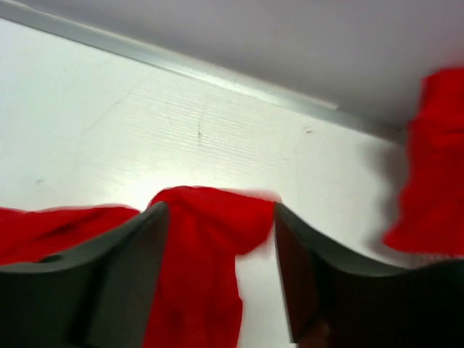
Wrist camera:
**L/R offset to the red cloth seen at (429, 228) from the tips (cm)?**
right by 18.9 centimeters

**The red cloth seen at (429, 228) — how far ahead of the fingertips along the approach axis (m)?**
0.049 meters

